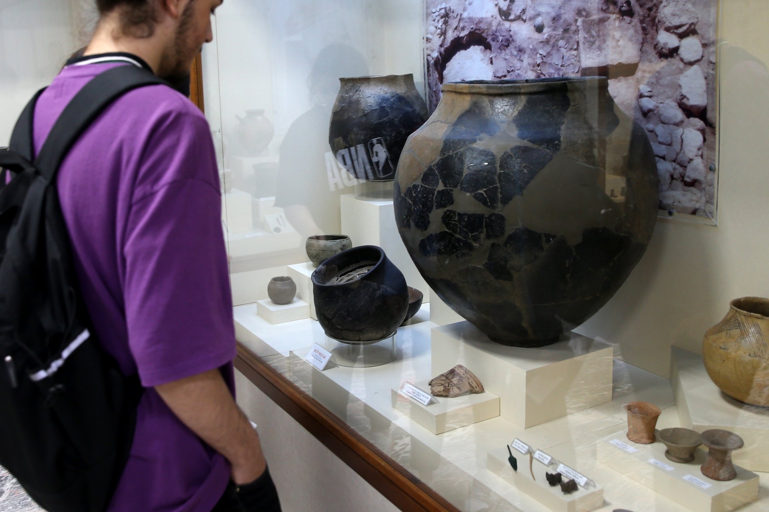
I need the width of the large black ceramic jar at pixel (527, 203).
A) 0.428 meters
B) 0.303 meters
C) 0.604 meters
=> A
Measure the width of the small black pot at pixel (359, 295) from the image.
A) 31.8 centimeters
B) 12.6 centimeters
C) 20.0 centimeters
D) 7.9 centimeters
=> C
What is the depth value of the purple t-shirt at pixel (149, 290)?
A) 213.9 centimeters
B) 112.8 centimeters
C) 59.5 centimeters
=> B
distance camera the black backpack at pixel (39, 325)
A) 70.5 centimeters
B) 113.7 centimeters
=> B
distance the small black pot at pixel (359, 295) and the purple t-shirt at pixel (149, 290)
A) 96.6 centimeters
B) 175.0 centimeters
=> A
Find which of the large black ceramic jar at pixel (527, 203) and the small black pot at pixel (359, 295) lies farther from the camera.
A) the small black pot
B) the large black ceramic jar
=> A
